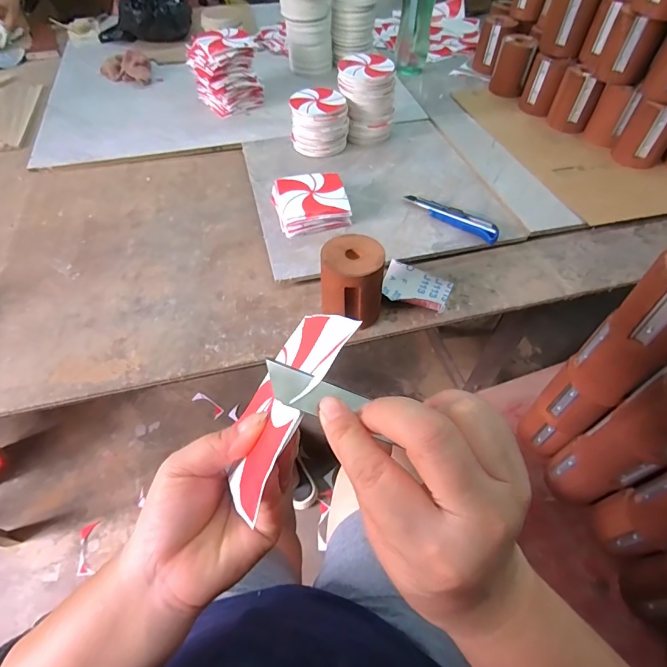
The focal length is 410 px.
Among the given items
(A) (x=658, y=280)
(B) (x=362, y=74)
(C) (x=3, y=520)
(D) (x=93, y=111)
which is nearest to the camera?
(A) (x=658, y=280)

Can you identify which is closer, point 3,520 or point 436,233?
point 436,233

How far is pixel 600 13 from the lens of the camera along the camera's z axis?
747 mm

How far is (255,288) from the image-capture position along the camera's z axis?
0.596 meters

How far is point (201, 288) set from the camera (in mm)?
595

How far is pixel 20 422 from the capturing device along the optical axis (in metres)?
1.134

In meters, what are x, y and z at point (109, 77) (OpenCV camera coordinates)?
(-0.521, -0.596, 0.951)

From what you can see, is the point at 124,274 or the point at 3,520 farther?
the point at 3,520

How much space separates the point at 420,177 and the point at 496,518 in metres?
0.686

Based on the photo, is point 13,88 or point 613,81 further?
point 13,88

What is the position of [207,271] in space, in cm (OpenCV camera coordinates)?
(-19.0, -9.3, 61.5)

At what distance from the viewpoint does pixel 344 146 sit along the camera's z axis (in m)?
0.789

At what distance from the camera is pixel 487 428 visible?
0.507 ft

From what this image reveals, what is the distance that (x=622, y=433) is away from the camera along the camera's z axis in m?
0.482

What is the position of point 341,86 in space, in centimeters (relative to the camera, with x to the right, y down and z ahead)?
(1.5, -44.7, 73.9)

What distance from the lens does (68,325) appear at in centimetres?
54.8

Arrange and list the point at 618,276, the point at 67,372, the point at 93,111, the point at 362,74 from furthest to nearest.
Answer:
the point at 93,111
the point at 362,74
the point at 618,276
the point at 67,372

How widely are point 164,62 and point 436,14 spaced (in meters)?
0.801

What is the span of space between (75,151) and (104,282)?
1.214 feet

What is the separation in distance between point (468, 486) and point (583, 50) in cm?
97.8

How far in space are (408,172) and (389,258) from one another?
236 millimetres

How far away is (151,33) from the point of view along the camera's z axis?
104.6 centimetres

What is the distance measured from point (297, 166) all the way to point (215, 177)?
153 millimetres
